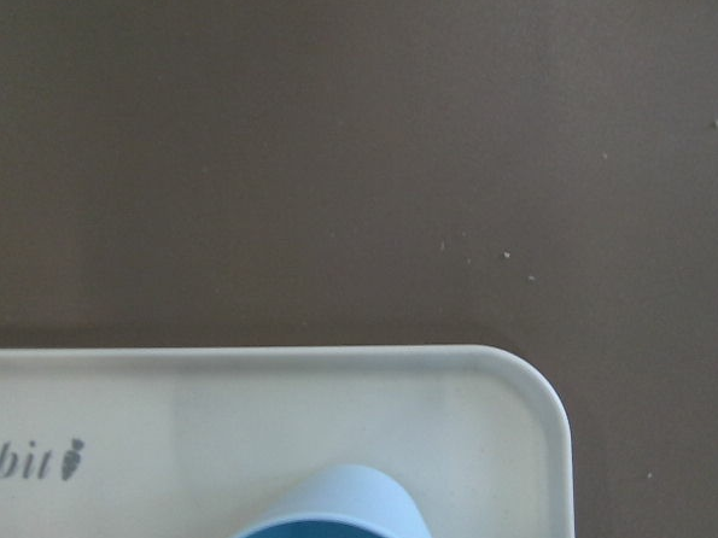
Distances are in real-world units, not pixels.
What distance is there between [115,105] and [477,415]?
0.20m

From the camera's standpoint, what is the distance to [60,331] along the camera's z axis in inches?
9.22

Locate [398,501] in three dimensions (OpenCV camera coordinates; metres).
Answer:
(0.015, 0.086, 0.208)

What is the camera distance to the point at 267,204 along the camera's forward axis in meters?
0.23

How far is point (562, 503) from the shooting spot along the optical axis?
0.679 feet

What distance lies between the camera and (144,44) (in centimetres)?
23.9

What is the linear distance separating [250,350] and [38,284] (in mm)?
97

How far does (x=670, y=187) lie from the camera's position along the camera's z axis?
0.21 metres

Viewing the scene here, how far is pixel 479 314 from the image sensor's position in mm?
218

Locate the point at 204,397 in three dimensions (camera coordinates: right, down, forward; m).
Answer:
(-0.062, 0.052, 0.225)

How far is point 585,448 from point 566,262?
0.234 feet

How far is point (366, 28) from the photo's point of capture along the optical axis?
0.23 metres

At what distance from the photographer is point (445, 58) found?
0.23 meters

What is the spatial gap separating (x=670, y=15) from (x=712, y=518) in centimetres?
19.5

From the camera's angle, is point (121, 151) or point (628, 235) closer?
point (628, 235)

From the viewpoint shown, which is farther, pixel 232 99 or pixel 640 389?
pixel 232 99

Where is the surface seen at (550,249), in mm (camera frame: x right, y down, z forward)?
(75, -8, 217)

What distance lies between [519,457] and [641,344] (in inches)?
2.51

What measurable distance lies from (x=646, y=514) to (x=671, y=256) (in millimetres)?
98

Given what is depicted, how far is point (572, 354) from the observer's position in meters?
0.21
